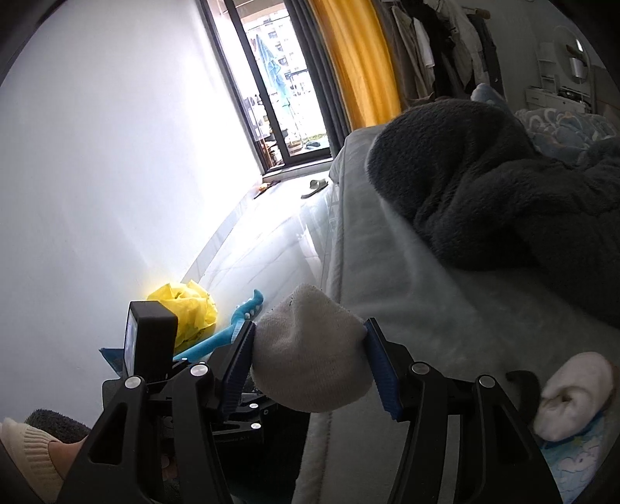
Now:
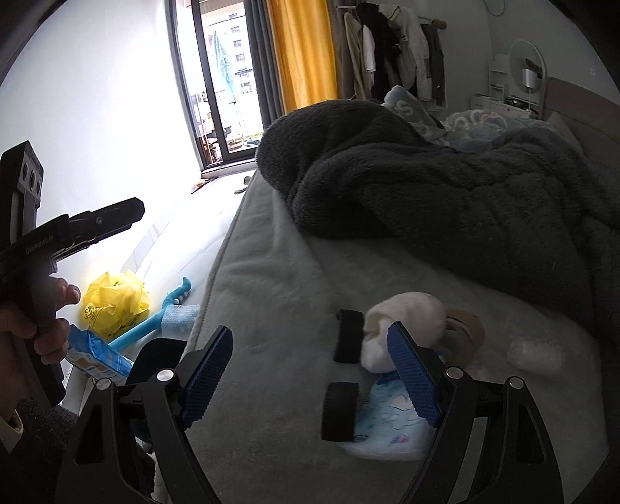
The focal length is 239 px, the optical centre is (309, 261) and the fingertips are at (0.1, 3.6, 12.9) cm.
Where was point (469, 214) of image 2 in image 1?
[604, 250]
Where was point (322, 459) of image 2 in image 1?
out of view
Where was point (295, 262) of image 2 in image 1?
[448, 307]
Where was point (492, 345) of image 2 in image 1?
out of view
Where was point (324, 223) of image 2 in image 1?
[474, 255]
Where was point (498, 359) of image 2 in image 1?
out of view
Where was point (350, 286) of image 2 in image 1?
[507, 335]
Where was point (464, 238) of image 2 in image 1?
[602, 277]
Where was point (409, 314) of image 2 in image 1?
[599, 385]
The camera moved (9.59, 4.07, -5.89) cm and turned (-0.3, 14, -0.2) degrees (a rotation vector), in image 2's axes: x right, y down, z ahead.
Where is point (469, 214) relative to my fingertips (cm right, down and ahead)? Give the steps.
Same point in image 1: (604, 250)
Lens distortion: too large to triangulate
Depth by eye: about 22.0 cm
Right of the camera: about 17.9 cm
Down from the camera: about -5.2 cm
From the fingertips = (right, down, depth) - fingertips = (17.9, -5.2, 22.0) - (0.1, 3.6, 12.9) = (17.8, -8.8, 9.1) cm
Between the fingers? no
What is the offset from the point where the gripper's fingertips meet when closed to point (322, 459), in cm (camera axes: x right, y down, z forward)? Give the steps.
Same point in image 1: out of view, so can't triangulate
Depth by eye: about 11.6 cm
Right of the camera: about 0.9 cm
Down from the camera: about 13.0 cm
From the fingertips = (right, down, depth) - fingertips = (0.9, 13.0, 11.6) - (0.1, 3.6, 12.9) = (0.8, 9.4, -1.3) cm
Between the fingers? no
